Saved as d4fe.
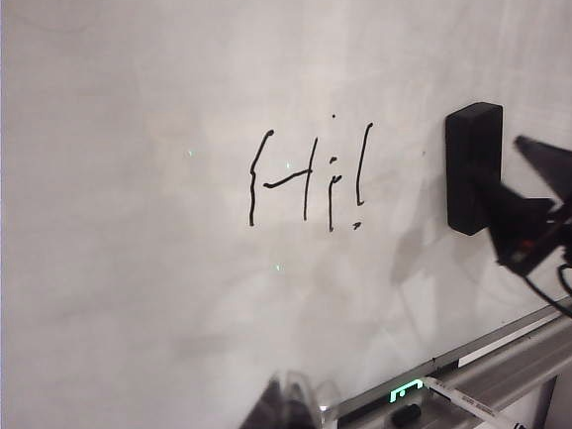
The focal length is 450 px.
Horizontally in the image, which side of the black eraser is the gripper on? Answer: left
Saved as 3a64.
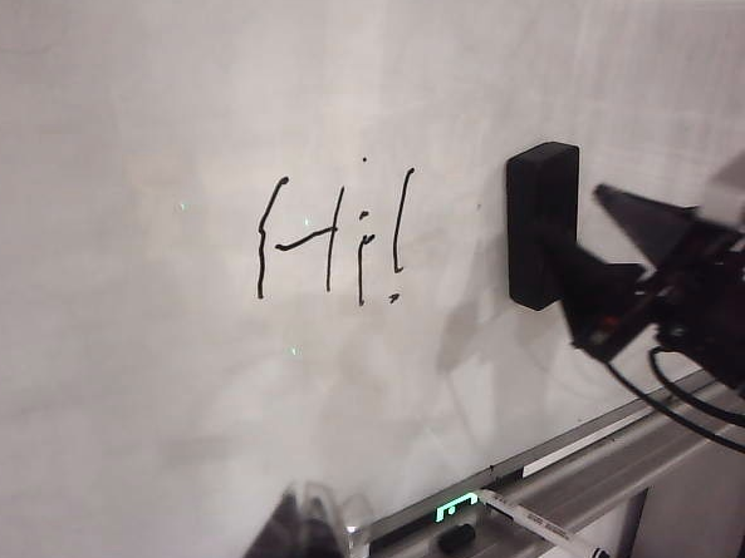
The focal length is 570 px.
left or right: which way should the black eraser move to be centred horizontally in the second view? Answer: left
